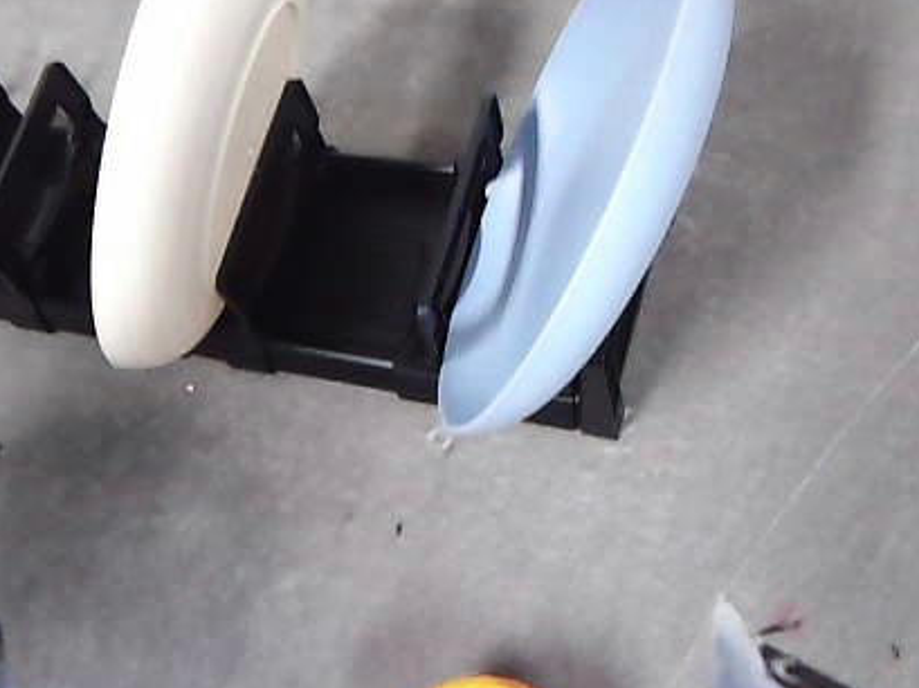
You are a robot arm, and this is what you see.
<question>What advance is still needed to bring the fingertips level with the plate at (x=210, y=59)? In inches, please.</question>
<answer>9.3 in.</answer>
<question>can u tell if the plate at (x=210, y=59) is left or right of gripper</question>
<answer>Left.</answer>
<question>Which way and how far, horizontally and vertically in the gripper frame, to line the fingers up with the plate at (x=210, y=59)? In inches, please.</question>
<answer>2.0 in to the left / 2.9 in up.</answer>
